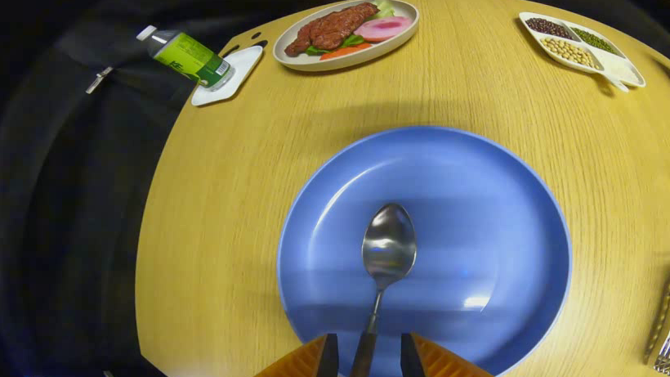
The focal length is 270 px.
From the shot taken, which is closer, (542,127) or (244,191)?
(542,127)

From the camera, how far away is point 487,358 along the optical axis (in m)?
0.117

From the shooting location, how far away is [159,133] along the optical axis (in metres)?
0.685

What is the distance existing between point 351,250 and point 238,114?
272 millimetres

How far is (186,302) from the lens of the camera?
269 millimetres

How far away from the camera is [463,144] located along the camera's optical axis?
0.176m

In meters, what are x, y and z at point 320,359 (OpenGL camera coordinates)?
(-0.009, -0.089, -0.099)

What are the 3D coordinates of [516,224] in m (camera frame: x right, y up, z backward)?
(0.122, -0.023, -0.149)

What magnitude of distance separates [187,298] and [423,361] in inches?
11.63

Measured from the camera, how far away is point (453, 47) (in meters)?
0.250

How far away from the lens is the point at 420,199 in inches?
7.36

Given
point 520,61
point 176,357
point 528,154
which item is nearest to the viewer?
point 528,154

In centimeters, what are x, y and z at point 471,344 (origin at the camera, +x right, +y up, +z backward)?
(8.8, -11.4, -12.9)

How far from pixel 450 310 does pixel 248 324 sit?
0.615 feet

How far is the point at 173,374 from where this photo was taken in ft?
0.827

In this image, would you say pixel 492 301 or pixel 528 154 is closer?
pixel 492 301

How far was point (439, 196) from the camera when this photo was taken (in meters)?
0.182

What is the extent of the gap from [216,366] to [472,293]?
286 millimetres

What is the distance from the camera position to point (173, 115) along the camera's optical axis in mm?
704

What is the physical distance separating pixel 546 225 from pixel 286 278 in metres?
0.188

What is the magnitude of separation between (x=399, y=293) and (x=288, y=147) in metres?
0.195

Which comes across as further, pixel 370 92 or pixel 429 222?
pixel 370 92

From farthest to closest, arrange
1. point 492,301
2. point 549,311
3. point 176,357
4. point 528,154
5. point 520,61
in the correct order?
point 176,357 > point 520,61 > point 528,154 > point 492,301 > point 549,311
